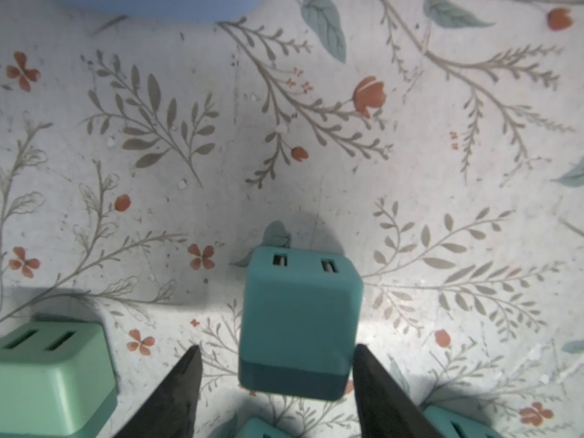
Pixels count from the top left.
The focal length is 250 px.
How far is the spot at pixel 287,231 away from the teal plug @ 299,322? Answer in inches. About 1.4 inches.
What distance separates the spot at pixel 418,134 from the camera? Answer in inches. Approximately 3.7 inches.
the depth at the teal plug @ 299,322? Answer in inches. The camera is 3.2 inches from the teal plug @ 299,322.
Give me the range from the camera to the spot at pixel 536,72. Answer in inches. 3.5 inches or so.
How far is the spot at pixel 536,72 from the spot at pixel 49,365? Answer in inches. Roughly 8.0 inches in a straight line.
Where along the depth axis is the spot at pixel 79,188, counting from the camera? Answer in inches. Depth: 3.8 inches.
